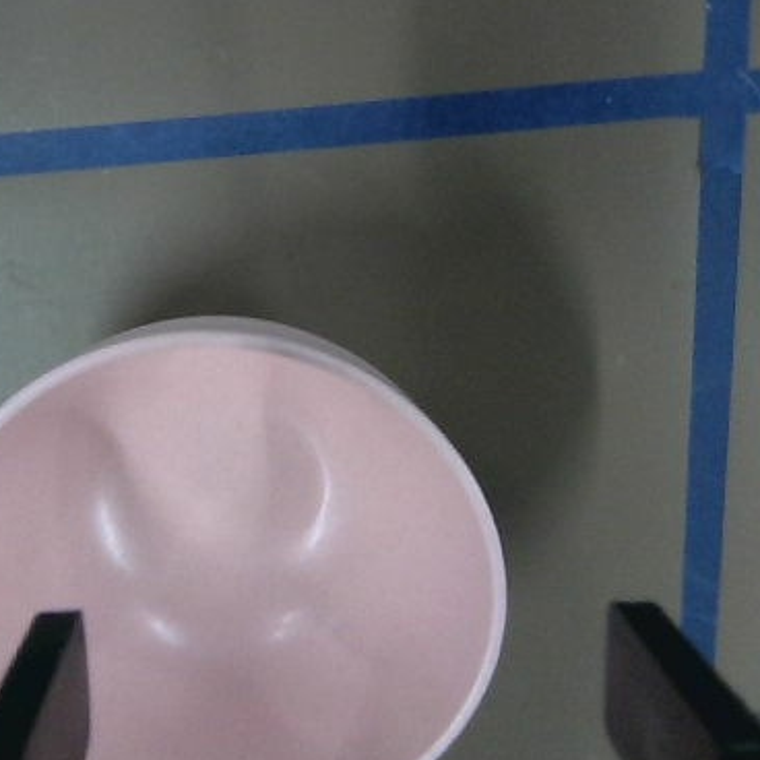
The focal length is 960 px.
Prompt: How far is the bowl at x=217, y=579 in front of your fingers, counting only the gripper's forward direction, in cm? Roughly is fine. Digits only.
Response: 9

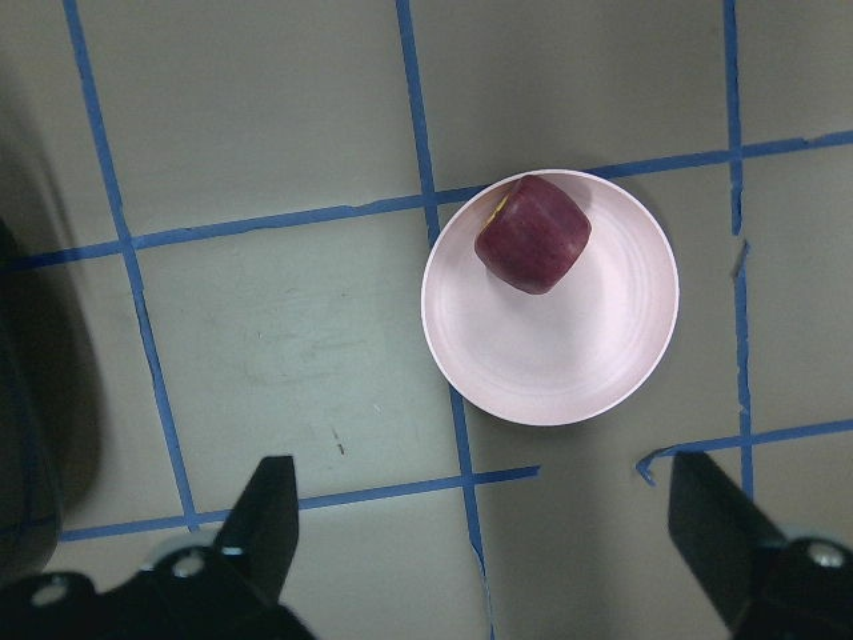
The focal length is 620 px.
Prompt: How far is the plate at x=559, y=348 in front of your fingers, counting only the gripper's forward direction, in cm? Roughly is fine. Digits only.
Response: 34

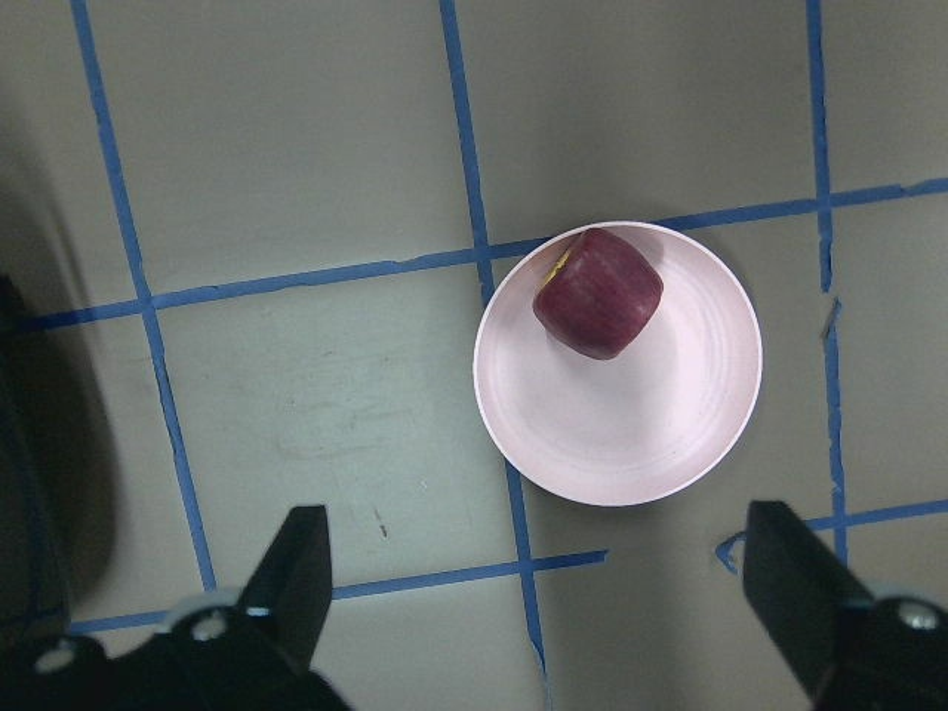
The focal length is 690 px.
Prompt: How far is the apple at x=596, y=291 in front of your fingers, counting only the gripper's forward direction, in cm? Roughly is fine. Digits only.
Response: 26

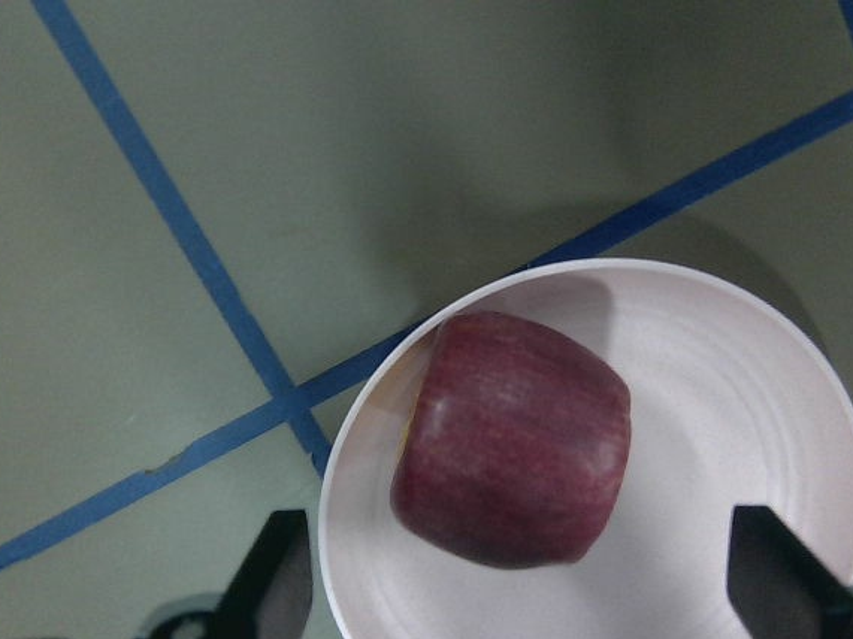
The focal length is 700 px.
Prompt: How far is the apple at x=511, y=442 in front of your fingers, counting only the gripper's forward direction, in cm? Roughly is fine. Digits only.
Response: 3

